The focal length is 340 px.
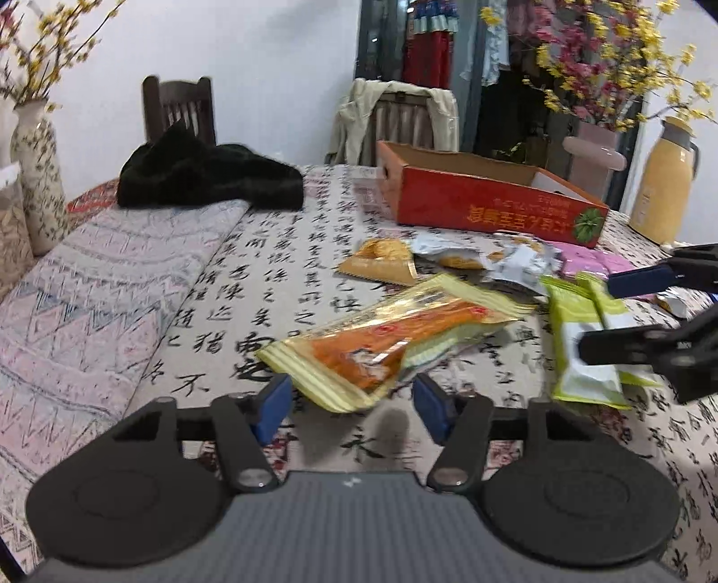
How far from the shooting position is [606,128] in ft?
1.59

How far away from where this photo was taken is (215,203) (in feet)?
1.22

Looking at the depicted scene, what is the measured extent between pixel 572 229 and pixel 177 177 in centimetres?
53.2

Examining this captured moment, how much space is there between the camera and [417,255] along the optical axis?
319 mm

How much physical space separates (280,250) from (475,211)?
0.23 meters

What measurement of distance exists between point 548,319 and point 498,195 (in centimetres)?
18.5

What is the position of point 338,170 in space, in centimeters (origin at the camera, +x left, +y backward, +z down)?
(3.0, -60.0, -23.8)

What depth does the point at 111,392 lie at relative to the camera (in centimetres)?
14.1

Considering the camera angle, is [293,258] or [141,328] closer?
[141,328]

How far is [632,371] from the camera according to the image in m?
0.17

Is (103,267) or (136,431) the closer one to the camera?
(136,431)

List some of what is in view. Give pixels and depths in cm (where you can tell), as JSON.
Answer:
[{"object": "black garment", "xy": [207, 179], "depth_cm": 37.7}, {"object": "red cardboard box", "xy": [488, 202], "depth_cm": 37.1}, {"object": "yellow thermos", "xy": [663, 179]}]

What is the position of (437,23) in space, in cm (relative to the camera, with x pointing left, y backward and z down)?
(-35.7, -105.4, -117.4)

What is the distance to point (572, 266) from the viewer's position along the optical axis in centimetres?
30.8

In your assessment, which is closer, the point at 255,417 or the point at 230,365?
the point at 255,417

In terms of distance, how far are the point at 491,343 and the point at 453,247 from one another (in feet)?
0.34

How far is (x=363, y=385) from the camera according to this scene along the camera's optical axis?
15.8cm

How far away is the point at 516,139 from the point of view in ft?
10.67
